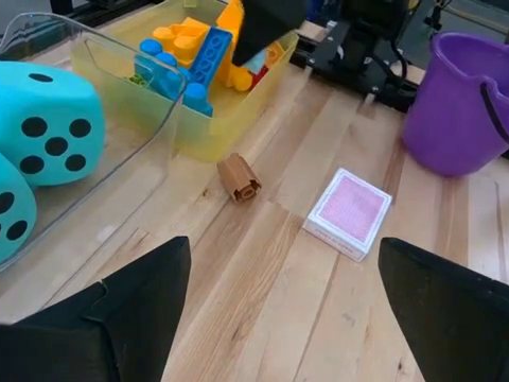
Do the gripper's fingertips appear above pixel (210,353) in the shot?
yes
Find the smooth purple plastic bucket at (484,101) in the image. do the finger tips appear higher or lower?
lower
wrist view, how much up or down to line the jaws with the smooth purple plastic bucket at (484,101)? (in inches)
up: 1.0 inches
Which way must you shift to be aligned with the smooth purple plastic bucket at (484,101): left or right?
right
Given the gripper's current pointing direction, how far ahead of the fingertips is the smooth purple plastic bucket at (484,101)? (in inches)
10.1 inches
